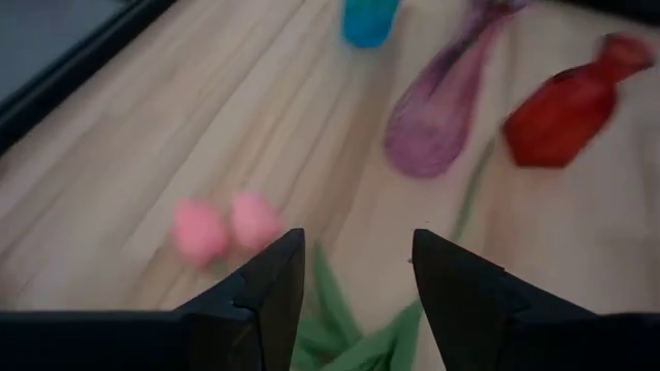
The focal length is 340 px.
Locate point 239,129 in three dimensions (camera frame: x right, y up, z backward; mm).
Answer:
(-83, 54, -301)

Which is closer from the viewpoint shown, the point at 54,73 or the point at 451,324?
the point at 451,324

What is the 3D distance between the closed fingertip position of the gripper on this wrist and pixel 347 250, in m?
0.14

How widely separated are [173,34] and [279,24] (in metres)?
0.12

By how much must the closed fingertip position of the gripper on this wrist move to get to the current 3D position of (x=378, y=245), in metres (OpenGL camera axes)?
(0.026, -0.025, -0.146)

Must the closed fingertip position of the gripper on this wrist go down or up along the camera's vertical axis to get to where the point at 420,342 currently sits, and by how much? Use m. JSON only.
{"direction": "down", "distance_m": 0.084}

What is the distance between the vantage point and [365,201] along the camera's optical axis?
0.27 m

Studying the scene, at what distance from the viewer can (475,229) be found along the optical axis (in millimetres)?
270

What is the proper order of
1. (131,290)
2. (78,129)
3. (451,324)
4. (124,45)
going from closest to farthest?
1. (451,324)
2. (131,290)
3. (78,129)
4. (124,45)

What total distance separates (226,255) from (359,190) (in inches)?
4.57

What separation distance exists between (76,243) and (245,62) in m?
0.22

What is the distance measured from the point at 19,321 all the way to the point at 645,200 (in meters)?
0.41

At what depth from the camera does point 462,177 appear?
0.29 metres

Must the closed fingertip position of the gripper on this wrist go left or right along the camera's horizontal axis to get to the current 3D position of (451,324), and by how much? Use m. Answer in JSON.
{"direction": "right", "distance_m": 0.019}

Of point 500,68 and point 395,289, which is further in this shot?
point 500,68

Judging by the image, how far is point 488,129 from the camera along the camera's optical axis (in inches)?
12.90

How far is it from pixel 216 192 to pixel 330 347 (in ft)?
0.48

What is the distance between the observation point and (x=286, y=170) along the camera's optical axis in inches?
11.14

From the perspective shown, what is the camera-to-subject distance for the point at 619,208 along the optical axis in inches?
11.54

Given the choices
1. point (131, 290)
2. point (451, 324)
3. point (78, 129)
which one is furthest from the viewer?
point (78, 129)

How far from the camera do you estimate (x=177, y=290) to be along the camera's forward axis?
0.23 meters

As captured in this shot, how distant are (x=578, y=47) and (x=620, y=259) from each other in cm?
28.3

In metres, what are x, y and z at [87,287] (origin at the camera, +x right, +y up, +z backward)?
(-0.165, -0.066, -0.222)

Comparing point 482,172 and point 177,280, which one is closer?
point 177,280

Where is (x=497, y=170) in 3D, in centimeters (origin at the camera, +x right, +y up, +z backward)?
(15.1, 1.7, -30.3)

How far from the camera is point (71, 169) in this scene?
0.871 ft

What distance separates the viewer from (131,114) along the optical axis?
299 mm
